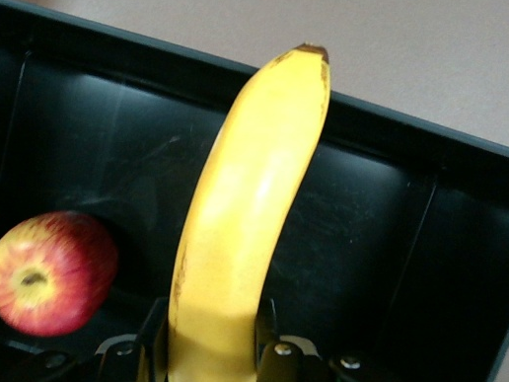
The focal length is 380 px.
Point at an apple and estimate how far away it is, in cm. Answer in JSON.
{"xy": [50, 270], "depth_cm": 20.7}
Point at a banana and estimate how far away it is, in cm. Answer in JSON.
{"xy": [258, 159], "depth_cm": 12.6}
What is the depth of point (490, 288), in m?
0.195
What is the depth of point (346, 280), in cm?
26.9
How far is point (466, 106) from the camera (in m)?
0.254
